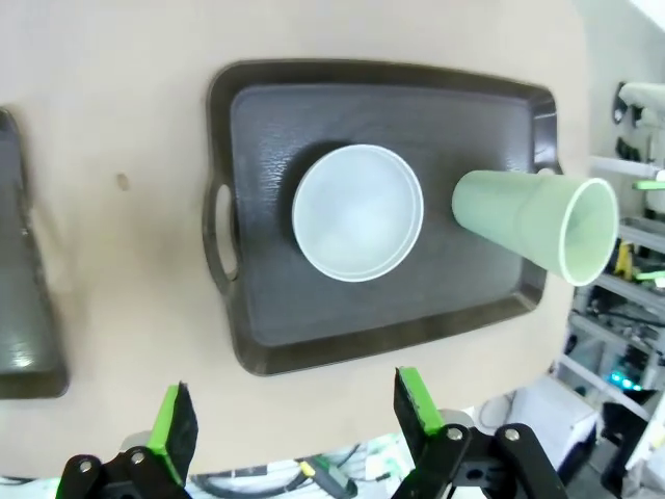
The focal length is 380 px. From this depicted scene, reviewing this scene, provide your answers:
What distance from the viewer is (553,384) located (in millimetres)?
1831

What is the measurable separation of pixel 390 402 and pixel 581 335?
2287mm

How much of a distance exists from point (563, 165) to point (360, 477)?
67.2 cm

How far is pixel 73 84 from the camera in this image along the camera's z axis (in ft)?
0.83

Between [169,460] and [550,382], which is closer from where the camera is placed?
[169,460]

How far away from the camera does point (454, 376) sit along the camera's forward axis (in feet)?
1.56

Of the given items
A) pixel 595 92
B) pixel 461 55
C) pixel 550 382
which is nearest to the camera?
pixel 461 55

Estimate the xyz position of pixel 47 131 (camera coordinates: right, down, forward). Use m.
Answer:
(-0.244, -0.111, 0.256)

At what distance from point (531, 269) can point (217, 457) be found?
465 mm

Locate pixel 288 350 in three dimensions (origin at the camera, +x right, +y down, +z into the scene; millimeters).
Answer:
(-36, 95, 374)

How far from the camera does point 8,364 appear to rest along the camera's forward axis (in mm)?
293

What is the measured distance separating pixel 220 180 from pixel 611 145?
7.405ft

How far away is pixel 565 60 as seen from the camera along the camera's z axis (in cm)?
38.6

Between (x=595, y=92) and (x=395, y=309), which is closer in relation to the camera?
(x=395, y=309)

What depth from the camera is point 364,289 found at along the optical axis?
385 millimetres

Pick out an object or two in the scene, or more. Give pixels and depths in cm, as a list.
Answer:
- bowl (358,213): 34.5 cm

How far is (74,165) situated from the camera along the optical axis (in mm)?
273

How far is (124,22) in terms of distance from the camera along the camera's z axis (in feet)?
0.82
